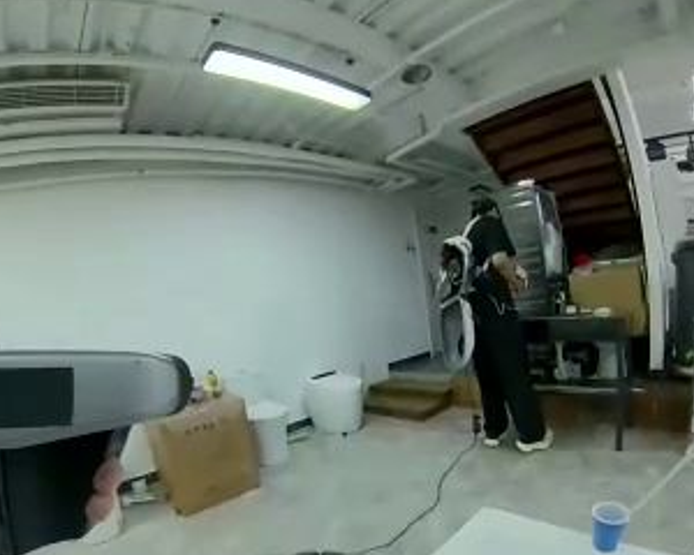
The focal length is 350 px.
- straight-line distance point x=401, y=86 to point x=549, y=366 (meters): 2.46
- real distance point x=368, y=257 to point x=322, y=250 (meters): 0.65
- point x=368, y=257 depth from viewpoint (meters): 4.04
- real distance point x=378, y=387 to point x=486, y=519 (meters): 3.04
